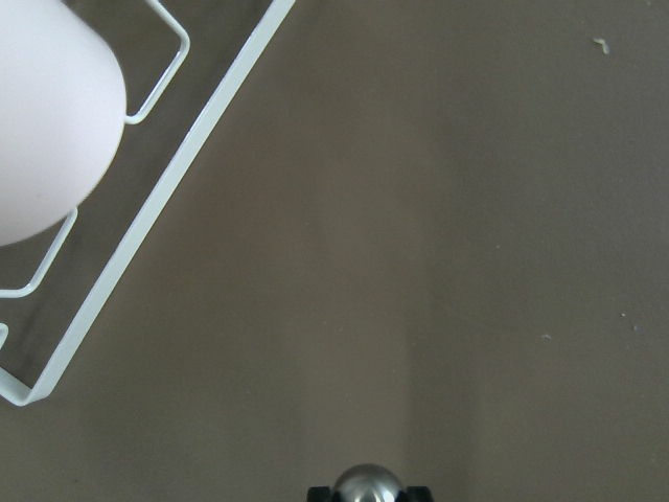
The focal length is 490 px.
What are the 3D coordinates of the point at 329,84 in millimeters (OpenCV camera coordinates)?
(-2, -75, 214)

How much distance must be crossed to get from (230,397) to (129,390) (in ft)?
0.152

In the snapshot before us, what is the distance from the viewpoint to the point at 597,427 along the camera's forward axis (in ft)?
0.650

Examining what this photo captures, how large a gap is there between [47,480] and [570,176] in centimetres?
26.6

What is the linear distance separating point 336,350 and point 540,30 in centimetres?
16.2

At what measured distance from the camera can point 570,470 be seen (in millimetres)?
198

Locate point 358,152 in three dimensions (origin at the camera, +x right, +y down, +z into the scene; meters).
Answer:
(0.010, -0.044, 0.212)

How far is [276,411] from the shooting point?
0.690 ft

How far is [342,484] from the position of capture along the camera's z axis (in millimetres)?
174

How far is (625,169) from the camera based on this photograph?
201 millimetres

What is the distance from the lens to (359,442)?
20.6 centimetres

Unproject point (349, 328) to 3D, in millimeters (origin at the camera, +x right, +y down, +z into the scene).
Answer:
(6, 32, 209)

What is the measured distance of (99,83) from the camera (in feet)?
0.419

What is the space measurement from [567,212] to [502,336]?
58mm

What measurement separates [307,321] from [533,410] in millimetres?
101

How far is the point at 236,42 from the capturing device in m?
0.218

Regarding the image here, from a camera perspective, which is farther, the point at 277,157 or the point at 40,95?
the point at 277,157

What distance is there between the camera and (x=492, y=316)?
204 mm

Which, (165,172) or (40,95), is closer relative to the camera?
(40,95)

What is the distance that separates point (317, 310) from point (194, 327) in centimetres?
5.5
